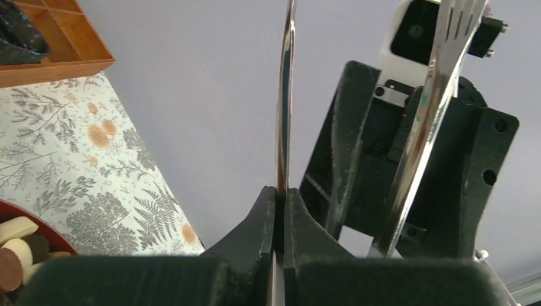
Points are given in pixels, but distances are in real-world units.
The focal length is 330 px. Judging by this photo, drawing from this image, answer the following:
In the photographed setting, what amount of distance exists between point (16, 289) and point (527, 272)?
0.833 m

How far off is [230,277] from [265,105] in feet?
2.102

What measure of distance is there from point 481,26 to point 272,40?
0.501 metres

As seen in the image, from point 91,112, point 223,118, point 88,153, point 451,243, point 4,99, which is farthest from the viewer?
point 223,118

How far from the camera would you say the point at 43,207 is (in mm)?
384

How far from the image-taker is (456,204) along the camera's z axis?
0.164 meters

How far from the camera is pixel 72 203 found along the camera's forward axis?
0.422 meters

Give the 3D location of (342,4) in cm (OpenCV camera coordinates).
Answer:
(13.7, -28.3, 61.8)

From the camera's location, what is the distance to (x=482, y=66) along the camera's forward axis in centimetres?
58.0

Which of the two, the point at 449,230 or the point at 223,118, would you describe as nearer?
the point at 449,230

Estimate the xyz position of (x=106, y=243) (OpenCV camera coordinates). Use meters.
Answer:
(-0.217, 0.121, 0.443)

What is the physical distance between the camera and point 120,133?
1.918ft

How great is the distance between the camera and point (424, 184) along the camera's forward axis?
0.201 meters

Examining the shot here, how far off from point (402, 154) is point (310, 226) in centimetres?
12.7

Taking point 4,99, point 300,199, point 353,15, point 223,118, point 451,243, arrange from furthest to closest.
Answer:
point 223,118 > point 353,15 > point 4,99 > point 451,243 > point 300,199

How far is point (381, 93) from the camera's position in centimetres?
20.3

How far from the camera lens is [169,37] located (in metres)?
0.673

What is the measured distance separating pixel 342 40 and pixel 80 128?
18.86 inches

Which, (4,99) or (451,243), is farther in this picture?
(4,99)

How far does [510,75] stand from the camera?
0.573 metres

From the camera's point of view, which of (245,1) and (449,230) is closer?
(449,230)

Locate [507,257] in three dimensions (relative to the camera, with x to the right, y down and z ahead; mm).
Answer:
(484, 213, 638)

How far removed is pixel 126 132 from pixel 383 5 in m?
0.528
